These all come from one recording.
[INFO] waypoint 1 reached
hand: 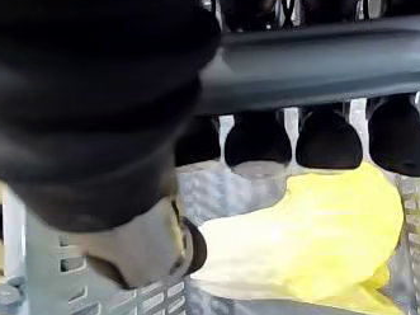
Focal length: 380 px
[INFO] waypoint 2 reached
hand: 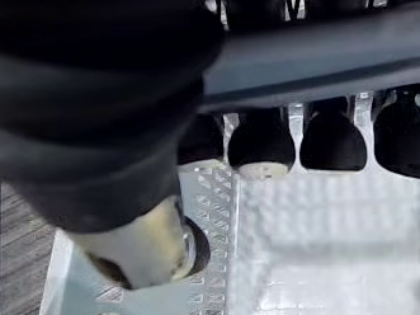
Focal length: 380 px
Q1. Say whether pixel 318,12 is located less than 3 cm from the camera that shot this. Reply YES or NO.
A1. NO

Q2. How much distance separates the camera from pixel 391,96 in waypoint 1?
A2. I'd say 10.4 cm.

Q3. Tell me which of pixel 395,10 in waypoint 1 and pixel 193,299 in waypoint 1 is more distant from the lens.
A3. Pixel 193,299 in waypoint 1 is the more distant one.

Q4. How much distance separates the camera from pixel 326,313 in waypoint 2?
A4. That's 32.1 cm.

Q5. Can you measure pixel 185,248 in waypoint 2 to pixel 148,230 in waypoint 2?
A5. Best guess: 1.8 cm.

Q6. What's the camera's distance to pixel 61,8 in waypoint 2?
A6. 4.6 cm.

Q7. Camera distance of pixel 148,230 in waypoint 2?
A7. About 7.7 cm.

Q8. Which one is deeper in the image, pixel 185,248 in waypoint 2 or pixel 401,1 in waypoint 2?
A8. Pixel 185,248 in waypoint 2, I'd say.

